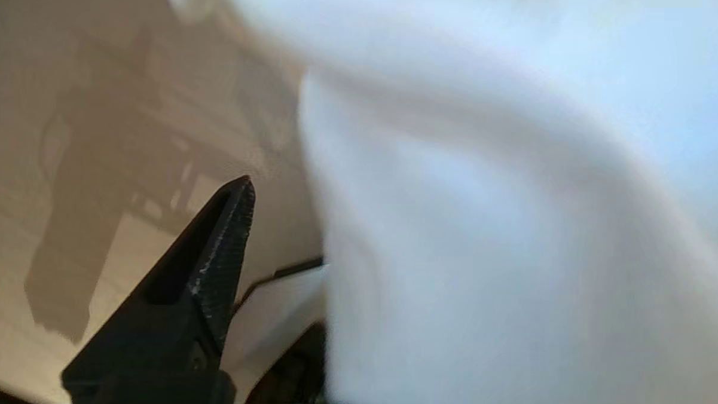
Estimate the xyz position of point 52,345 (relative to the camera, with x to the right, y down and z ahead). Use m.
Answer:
(-0.710, 0.332, 0.881)

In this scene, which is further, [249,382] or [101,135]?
[101,135]

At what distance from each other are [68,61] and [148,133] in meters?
0.23

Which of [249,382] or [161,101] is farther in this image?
[161,101]

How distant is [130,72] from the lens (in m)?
0.79

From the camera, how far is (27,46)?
0.81 m

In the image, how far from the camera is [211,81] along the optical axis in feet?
2.52

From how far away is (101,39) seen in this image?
30.80 inches

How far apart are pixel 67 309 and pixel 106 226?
0.730ft

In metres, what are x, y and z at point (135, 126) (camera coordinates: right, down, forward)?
(-0.472, -0.158, 0.808)

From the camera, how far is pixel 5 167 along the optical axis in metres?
0.85

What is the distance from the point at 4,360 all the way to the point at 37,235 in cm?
32.1

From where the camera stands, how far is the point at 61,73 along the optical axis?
81.1 cm

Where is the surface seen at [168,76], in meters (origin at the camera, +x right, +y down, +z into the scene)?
(-0.389, -0.255, 0.782)

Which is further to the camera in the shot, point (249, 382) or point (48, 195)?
point (48, 195)

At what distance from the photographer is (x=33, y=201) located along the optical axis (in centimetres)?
85.0

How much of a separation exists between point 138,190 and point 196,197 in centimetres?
13.3

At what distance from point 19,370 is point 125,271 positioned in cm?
37.8

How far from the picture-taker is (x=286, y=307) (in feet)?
1.65

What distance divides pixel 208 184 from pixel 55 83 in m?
0.40

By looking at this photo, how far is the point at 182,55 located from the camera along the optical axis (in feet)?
2.47
